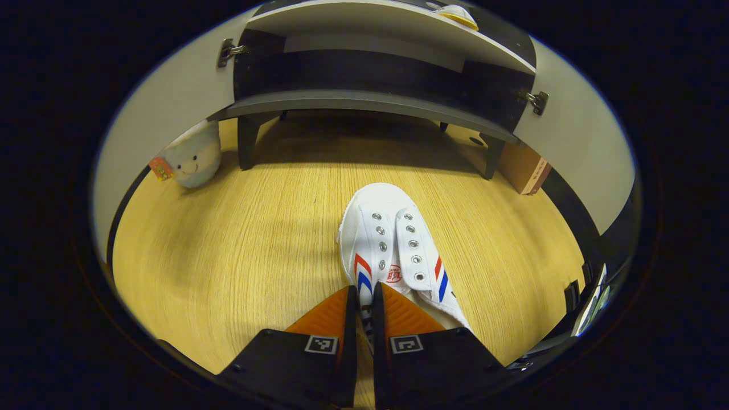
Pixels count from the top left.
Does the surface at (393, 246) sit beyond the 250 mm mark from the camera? no
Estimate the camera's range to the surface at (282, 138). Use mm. around 335 mm
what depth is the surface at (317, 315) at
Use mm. around 90 mm
